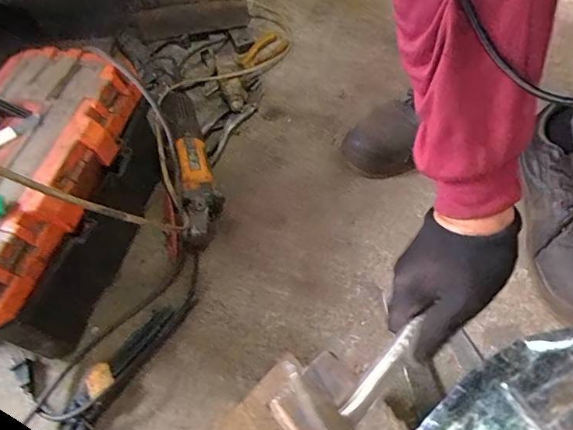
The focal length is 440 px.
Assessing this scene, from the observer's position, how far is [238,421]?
49.5cm

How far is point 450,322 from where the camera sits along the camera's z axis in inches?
13.73

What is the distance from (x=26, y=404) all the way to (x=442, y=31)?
61.2cm

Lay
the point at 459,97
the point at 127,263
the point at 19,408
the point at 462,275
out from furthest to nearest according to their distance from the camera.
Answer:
the point at 127,263 → the point at 19,408 → the point at 462,275 → the point at 459,97

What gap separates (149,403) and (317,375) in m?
0.249

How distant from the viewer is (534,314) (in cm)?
58.8

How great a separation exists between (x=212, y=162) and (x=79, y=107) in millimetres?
246

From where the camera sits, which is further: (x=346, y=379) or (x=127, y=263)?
(x=127, y=263)

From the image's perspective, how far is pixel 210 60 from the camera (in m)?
0.880

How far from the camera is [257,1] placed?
938 millimetres

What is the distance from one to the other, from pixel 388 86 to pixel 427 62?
53.4 cm

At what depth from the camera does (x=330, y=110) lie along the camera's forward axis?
79.4 cm

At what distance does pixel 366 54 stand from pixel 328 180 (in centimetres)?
31.8

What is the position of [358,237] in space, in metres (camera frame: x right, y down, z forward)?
(0.106, 0.034, 0.663)

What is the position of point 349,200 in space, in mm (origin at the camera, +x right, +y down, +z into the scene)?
(99, -22, 697)

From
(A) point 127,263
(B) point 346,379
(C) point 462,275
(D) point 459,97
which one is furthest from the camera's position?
(A) point 127,263

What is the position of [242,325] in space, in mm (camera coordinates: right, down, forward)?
(-60, 151, 599)

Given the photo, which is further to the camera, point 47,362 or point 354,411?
point 47,362

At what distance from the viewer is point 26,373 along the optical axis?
0.573m

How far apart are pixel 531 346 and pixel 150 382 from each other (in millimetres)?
443

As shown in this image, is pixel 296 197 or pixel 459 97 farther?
pixel 296 197

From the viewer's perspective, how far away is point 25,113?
546 millimetres

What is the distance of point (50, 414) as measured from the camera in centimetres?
53.7
